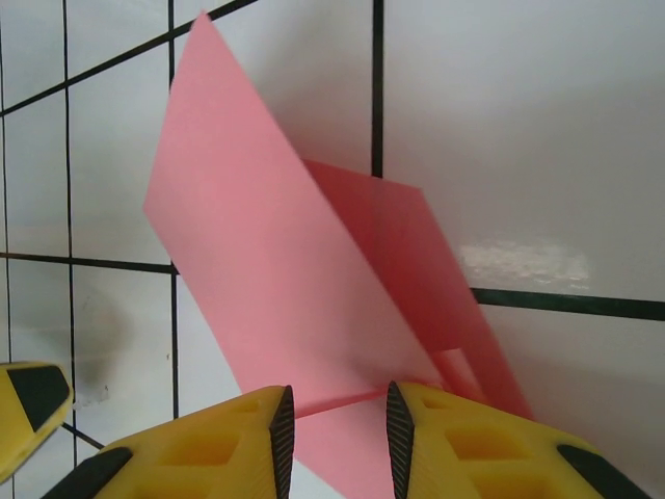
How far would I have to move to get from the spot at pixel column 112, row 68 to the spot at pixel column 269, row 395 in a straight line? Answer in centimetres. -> 19.4
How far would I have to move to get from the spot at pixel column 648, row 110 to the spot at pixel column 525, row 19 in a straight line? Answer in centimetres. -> 3.5
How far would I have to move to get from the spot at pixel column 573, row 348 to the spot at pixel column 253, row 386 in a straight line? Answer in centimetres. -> 10.5
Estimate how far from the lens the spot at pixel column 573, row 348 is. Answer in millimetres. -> 92
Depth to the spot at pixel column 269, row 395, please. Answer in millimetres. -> 83
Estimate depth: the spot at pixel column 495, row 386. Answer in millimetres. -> 100
